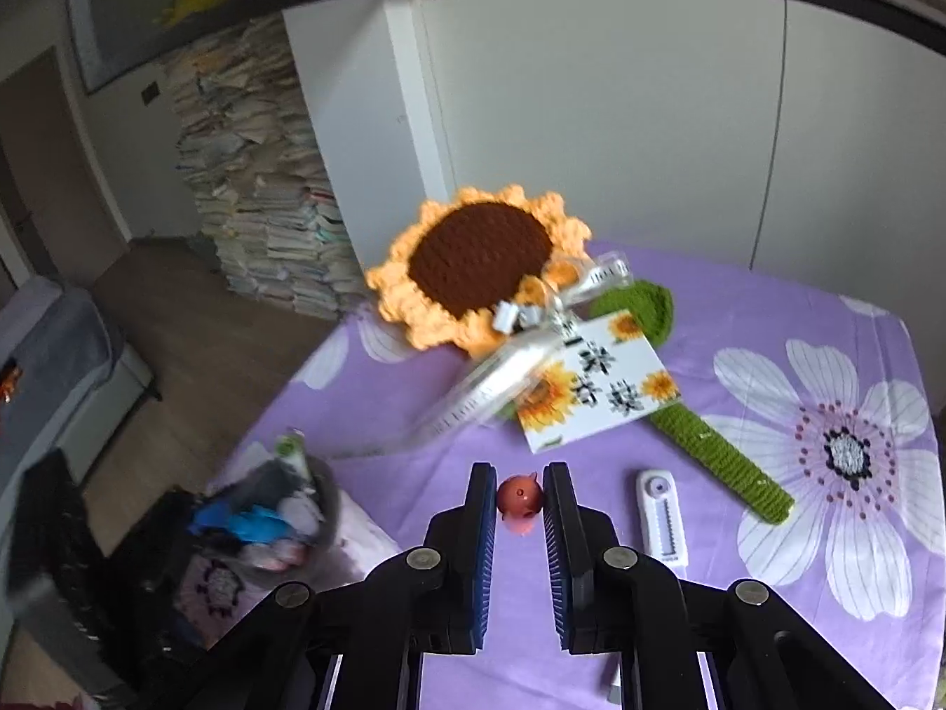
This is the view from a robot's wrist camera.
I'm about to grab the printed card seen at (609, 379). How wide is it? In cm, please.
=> Measured across, the printed card seen at (609, 379) comes to 10.5 cm.
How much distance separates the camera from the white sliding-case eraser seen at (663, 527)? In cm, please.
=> Measured from the camera, the white sliding-case eraser seen at (663, 527) is 23.2 cm away.
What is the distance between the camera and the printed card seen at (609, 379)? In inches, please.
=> Seen from the camera, the printed card seen at (609, 379) lies at a depth of 11.6 in.
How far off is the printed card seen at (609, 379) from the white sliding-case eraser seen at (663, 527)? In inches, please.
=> A string stretched from the white sliding-case eraser seen at (663, 527) to the printed card seen at (609, 379) would measure 4.3 in.
